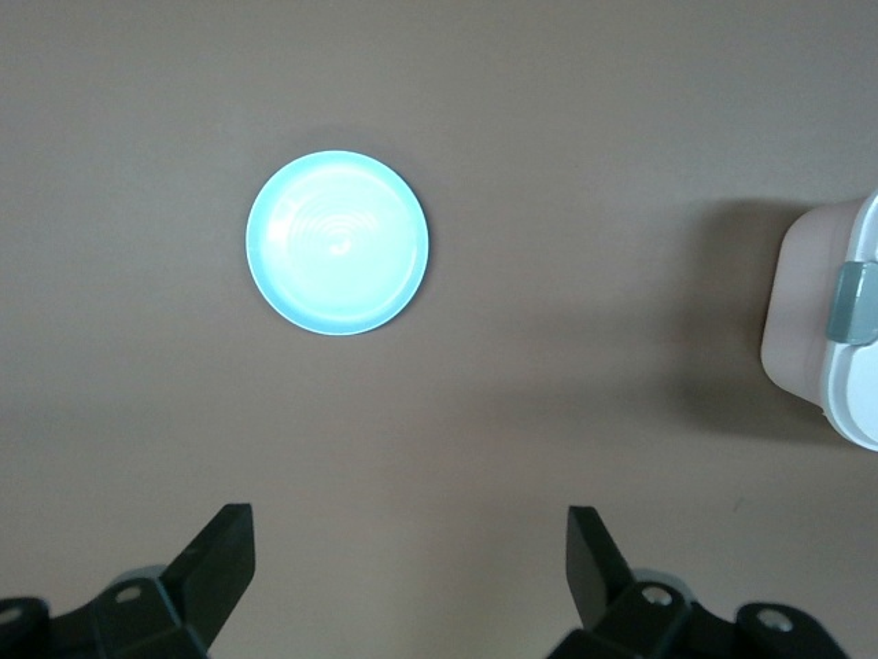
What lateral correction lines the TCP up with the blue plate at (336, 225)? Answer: left: 10.1 cm
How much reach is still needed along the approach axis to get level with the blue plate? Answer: 40.2 cm
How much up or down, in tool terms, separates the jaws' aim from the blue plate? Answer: up: 14.1 cm
